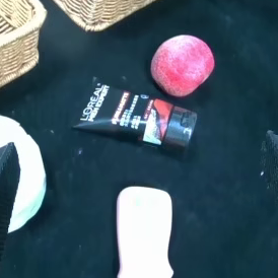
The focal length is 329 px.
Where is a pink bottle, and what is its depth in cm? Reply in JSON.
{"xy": [144, 243], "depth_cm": 29.6}
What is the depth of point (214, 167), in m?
0.39
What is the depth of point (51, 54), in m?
0.39
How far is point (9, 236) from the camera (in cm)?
29.3
